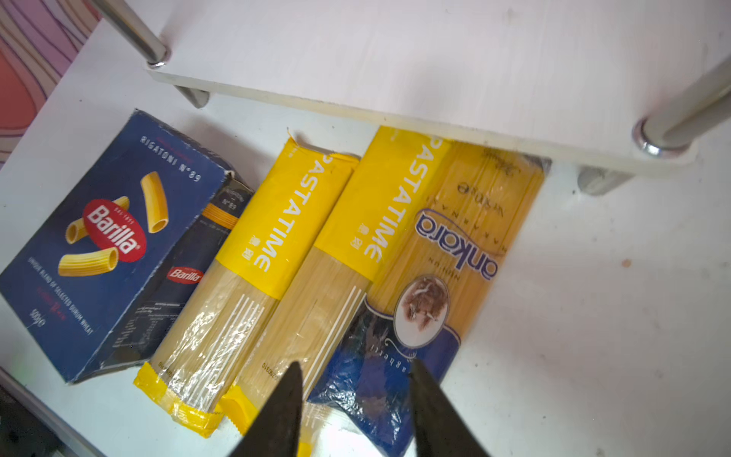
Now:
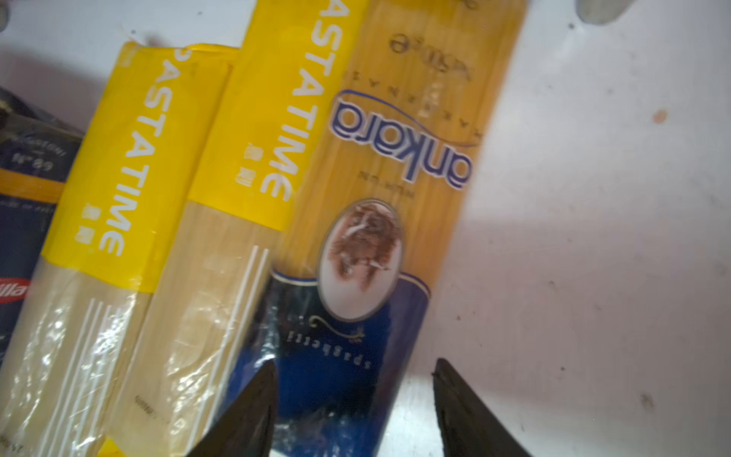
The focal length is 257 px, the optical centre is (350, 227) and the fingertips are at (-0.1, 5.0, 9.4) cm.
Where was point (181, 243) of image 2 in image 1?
[306, 273]
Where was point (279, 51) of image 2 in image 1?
[387, 171]
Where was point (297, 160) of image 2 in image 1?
[388, 239]
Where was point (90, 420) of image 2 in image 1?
[224, 371]
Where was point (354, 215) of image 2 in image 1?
[421, 282]
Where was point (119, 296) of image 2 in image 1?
[259, 297]
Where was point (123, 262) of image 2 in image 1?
[266, 276]
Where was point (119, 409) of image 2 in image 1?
[248, 368]
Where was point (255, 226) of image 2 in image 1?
[356, 273]
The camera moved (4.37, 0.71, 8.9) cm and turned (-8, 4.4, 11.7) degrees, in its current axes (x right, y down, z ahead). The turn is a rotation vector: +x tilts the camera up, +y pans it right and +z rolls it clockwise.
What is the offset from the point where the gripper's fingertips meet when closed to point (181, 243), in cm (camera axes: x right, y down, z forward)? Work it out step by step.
Match in image 1: (306, 273)
Lens distortion: small
With the camera's turn undone = (306, 273) rotated by (8, -4.4, -11.7) degrees = (293, 247)
Parallax in x = 293 − 181 = 112 px
Pixels from centre = 293 − 350 = -57 px
Depth = (focal length × move right − pixels from centre × move ahead) / parallax = (257 × 4.37 − (-57) × 8.9) / 112 = (1123.09 − (-507.3)) / 112 = 1630.39 / 112 = 14.6 cm
Right of the camera = (x − centre x) × depth / focal length = (181 − 350) × 14.6 / 257 = -9.6 cm
Down from the camera = (y − centre y) × depth / focal length = (243 − 227) × 14.6 / 257 = 0.9 cm
Offset = (right, down, depth) − fingertips = (-9.6, 0.9, 14.6) − (-0.1, 5.0, 9.4) = (-9.5, -4.1, 5.2) cm
Between the fingers? no
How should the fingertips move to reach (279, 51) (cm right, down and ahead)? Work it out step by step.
Match in image 1: (387, 171)
Lens distortion: small
With the camera's turn undone = (387, 171) rotated by (8, -4.4, -11.7) degrees = (352, 128)
Parallax in y = 128 − 51 = 77 px
Pixels from centre = 128 − 227 = -99 px
Depth = (focal length × move down − pixels from centre × move ahead) / parallax = (257 × 0.71 − (-99) × 8.9) / 77 = (182.47 − (-881.1)) / 77 = 1063.57 / 77 = 13.8 cm
Right of the camera ≈ -3.8 cm
Down from the camera ≈ -8.9 cm
Offset = (right, down, depth) − fingertips = (-3.8, -8.9, 13.8) − (-0.1, 5.0, 9.4) = (-3.7, -13.9, 4.4) cm
Between the fingers? no
